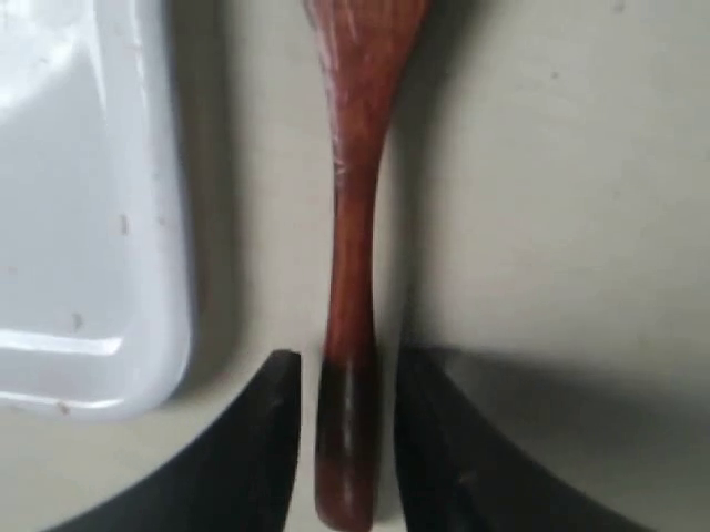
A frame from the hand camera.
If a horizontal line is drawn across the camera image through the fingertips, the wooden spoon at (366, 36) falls above it.
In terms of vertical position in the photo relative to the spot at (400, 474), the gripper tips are further up.
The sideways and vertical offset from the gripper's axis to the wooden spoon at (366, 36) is 0 cm right and 7 cm up.
